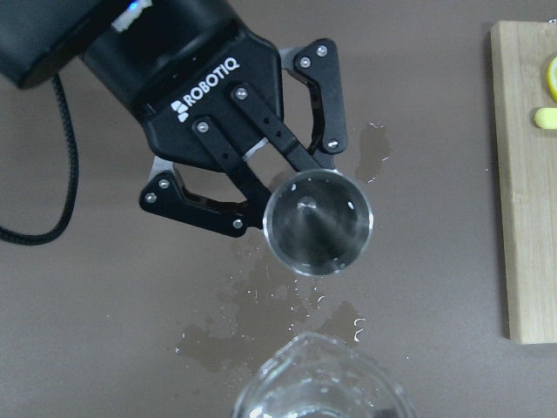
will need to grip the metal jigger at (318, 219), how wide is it 4.6 cm
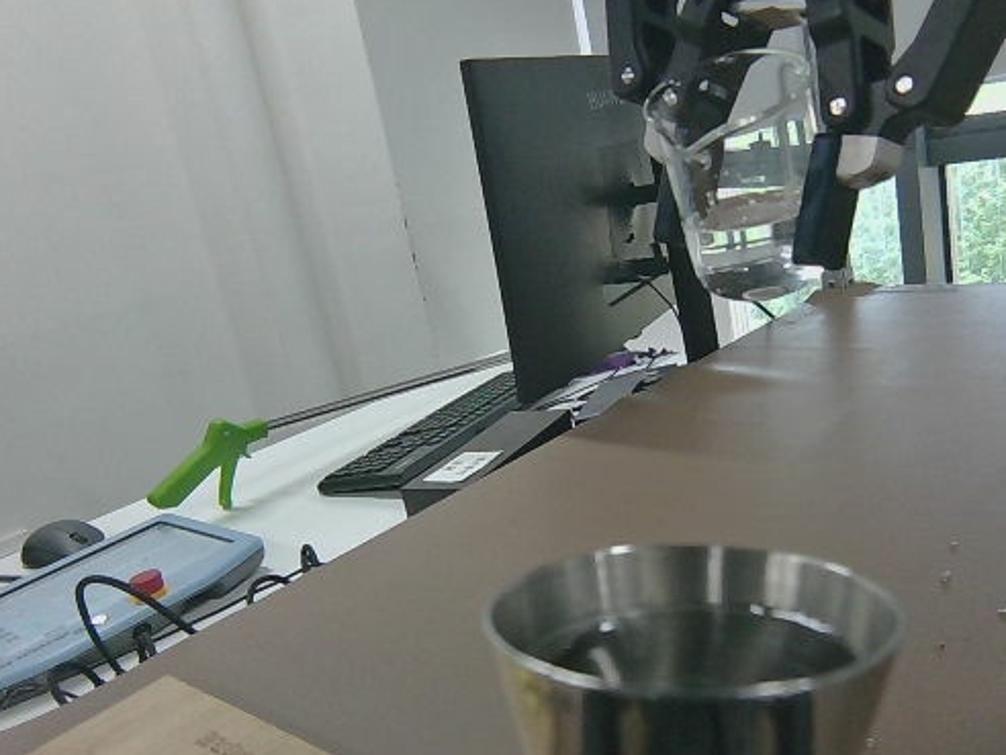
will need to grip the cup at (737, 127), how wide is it 3.9 cm
